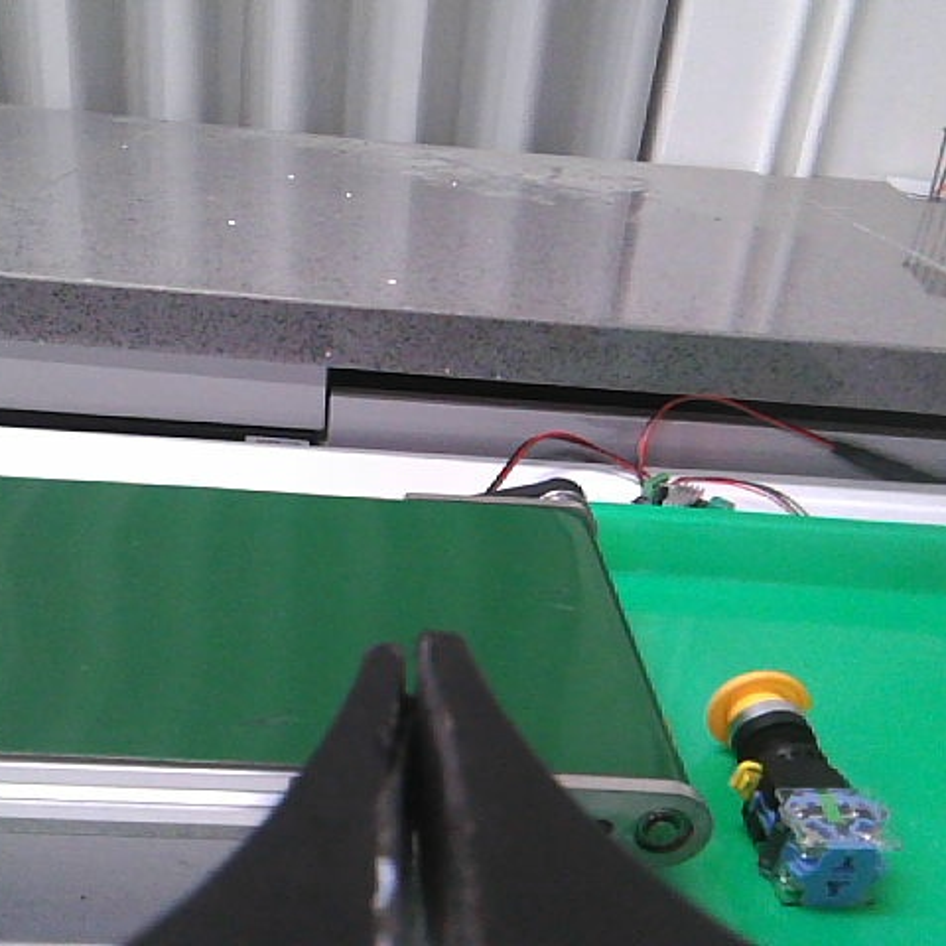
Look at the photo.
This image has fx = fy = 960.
Seen through the front of a slide of this image, which side holds the bright green tray seen at <923, 613>, left or right?
a. right b. left
a. right
If a tag for the gripper must sit beside it facing the button seen at <791, 773>, should it go on the gripper's left or right side?
a. left b. right
b. right
